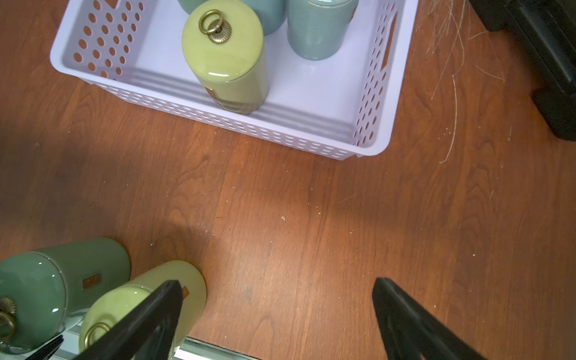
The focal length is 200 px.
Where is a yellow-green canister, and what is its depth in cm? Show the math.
Position in the image: (223, 34)
Edge pixels: (186, 61), (264, 53)
Size in the image = √((264 − 186)² + (61 − 53)²) = 78 px
Physical size ≈ 7.2 cm
Depth = focal length × physical size ÷ size in the image = 200 × 7.2 ÷ 78 = 18.5 cm
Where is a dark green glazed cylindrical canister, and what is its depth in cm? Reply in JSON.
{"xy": [55, 280], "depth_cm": 17.4}
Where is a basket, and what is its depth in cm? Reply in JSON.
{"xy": [327, 113], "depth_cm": 26.8}
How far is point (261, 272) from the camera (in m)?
0.251
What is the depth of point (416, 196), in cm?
25.6
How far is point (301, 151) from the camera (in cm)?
26.5
